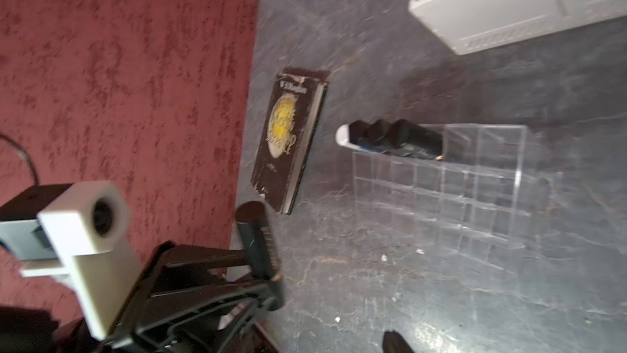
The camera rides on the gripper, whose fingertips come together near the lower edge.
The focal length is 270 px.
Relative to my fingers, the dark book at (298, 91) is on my left.
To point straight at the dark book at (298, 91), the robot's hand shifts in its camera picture up.
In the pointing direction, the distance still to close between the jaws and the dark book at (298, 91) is 41 cm.
